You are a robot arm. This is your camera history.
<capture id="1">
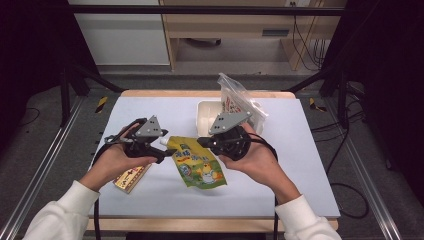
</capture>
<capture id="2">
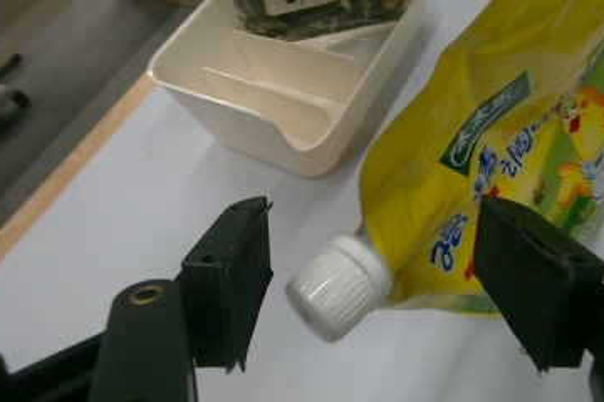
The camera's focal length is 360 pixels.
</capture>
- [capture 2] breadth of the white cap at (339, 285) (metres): 0.024
